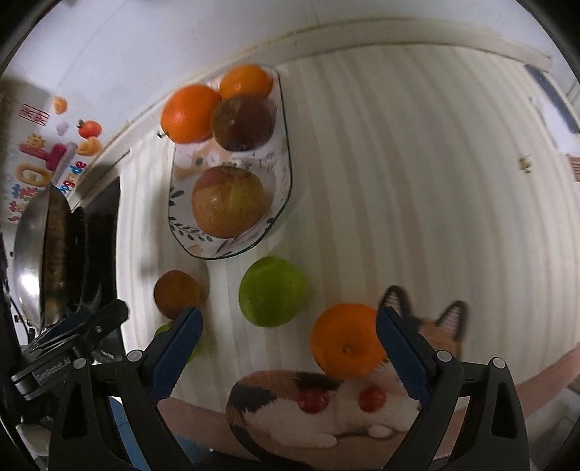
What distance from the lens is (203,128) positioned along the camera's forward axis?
0.744 feet

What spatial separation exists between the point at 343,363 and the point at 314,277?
86 millimetres

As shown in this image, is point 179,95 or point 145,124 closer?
point 179,95

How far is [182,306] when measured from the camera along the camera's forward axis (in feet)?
0.687

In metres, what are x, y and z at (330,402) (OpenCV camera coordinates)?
(0.043, 0.157, 0.183)

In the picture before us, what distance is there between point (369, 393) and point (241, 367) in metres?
0.138

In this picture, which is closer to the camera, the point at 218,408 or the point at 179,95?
the point at 179,95

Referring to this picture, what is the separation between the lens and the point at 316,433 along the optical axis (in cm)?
18.1

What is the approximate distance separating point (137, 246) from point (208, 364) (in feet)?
0.701

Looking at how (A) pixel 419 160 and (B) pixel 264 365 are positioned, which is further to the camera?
(B) pixel 264 365

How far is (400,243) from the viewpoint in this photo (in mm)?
184

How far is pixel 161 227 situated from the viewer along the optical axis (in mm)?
283

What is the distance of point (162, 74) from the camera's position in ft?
0.749

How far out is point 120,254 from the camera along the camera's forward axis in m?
0.319

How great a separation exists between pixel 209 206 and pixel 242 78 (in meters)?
0.167

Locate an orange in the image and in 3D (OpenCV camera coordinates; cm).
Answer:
(345, 340), at (4.1, 6.7, 14.6)

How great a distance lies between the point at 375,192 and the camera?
196 mm

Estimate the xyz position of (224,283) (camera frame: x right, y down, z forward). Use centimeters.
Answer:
(-6.9, 4.0, 23.7)
